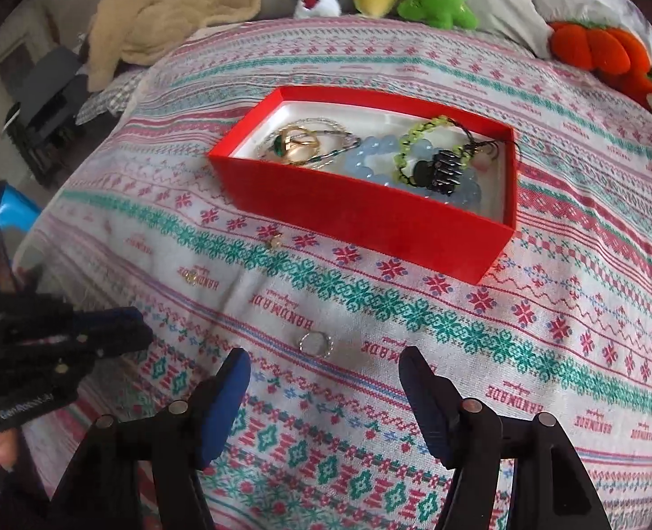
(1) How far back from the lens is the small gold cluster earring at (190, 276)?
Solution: Roughly 7.0 inches from the viewpoint.
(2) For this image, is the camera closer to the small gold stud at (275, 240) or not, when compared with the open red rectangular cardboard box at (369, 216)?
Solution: no
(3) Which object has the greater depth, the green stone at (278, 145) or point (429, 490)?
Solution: It would be the green stone at (278, 145).
